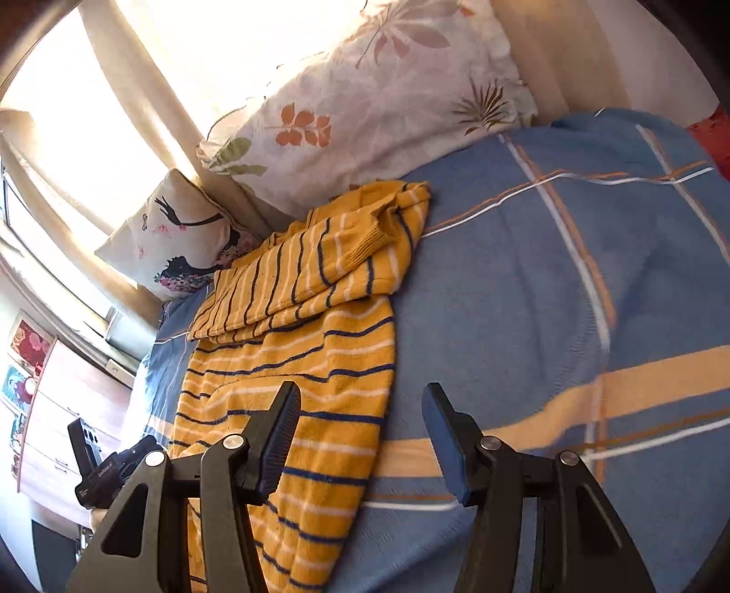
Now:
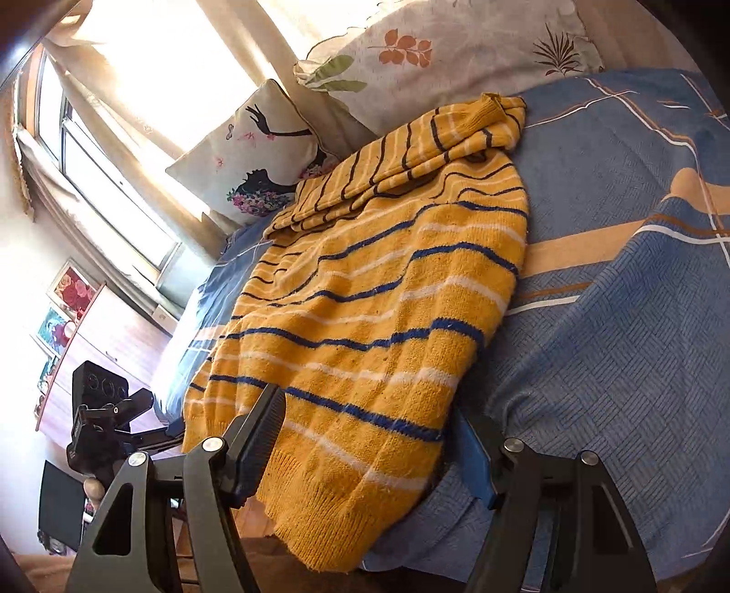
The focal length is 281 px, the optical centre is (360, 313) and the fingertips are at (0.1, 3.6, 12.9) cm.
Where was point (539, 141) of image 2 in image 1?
[433, 266]
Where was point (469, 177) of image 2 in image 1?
[347, 334]
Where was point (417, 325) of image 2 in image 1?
[291, 519]
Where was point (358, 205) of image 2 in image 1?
[259, 333]
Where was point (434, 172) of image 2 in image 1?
[319, 314]
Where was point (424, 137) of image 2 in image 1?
[311, 264]
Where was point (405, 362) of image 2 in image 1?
[288, 540]
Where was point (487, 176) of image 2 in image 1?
[365, 331]
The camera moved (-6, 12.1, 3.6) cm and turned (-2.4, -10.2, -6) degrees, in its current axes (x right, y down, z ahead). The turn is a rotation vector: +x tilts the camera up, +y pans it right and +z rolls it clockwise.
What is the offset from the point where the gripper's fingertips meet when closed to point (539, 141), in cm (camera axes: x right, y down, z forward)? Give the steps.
In image 1: (433, 266)
Lens distortion: too large to triangulate
Depth by eye ≈ 18.2 cm
Right of the camera ≈ 16.5 cm
Down from the camera ≈ -15.9 cm
Offset = (right, down, depth) - fingertips = (16.5, -15.9, 18.2) - (0.1, 3.6, 12.9) = (16.4, -19.5, 5.3) cm
Between the fingers? no
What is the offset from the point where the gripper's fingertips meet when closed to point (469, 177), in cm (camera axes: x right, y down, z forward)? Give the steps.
In image 1: (347, 334)
Lens distortion: too large to triangulate
Depth by eye ≈ 19.8 cm
Right of the camera ≈ 9.0 cm
Down from the camera ≈ -11.2 cm
Offset = (right, down, depth) - fingertips = (9.0, -11.2, 19.8) - (0.1, 3.6, 12.9) = (8.9, -14.8, 6.9) cm
Between the fingers? no
